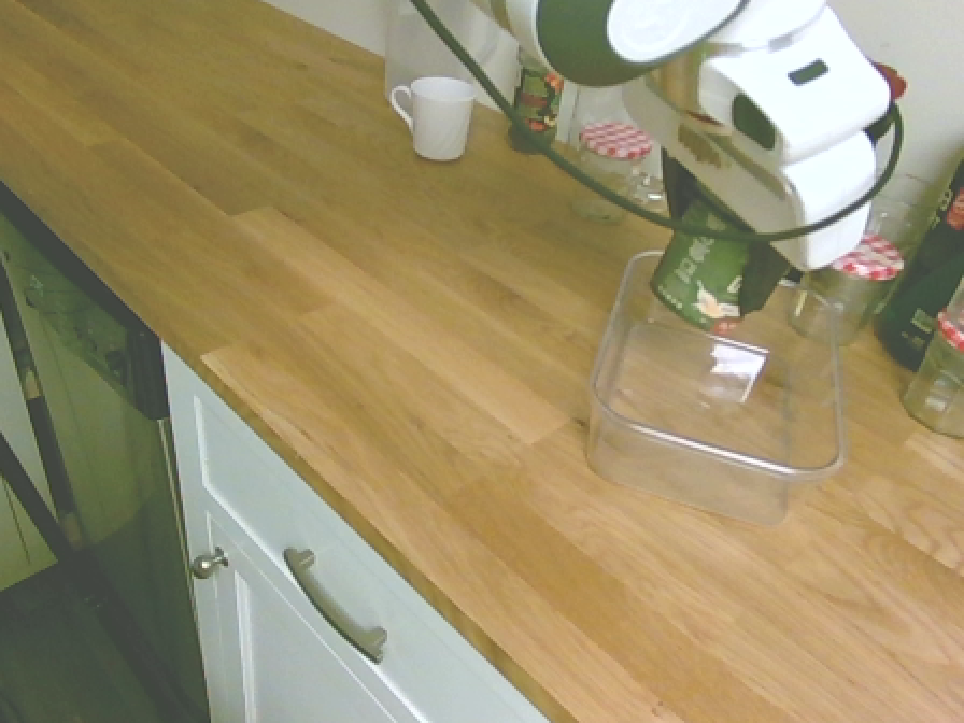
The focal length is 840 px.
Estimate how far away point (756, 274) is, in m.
0.55
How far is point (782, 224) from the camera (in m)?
0.48
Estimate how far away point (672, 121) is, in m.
0.55
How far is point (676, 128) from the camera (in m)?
0.55
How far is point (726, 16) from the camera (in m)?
0.38
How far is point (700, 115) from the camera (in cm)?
48.8
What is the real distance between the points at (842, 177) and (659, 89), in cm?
15.0
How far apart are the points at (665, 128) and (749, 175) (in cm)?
8.8
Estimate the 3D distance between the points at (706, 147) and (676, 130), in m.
0.03
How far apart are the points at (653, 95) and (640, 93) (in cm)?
1.7
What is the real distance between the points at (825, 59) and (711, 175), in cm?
11.2
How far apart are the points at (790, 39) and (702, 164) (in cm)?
11.7
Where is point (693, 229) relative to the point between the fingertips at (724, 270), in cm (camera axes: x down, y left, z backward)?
-3.2, 1.9, -1.1
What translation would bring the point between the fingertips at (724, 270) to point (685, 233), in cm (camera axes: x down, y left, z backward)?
-2.8, 2.5, -1.0
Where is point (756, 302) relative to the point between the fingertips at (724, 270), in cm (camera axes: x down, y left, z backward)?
2.6, -1.1, 3.4
